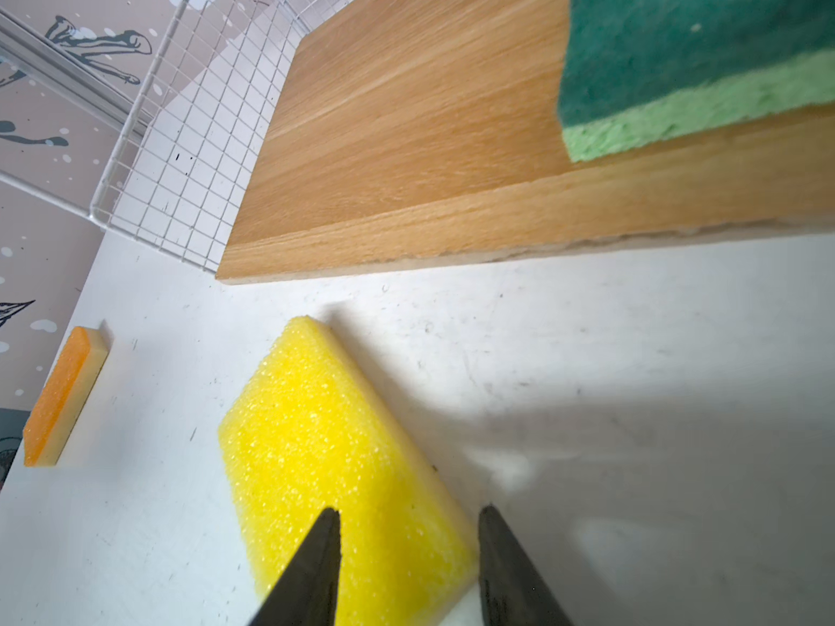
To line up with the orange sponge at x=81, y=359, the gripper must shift left.
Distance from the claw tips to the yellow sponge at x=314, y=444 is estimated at 5 cm.
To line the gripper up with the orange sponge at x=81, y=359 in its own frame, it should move 31 cm left and 10 cm down.
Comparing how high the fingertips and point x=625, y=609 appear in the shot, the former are higher.
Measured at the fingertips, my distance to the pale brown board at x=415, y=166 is 12 cm.
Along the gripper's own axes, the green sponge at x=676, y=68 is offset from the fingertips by 6 cm right, 10 cm up and 3 cm forward.
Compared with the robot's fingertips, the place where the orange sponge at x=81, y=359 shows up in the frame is higher.
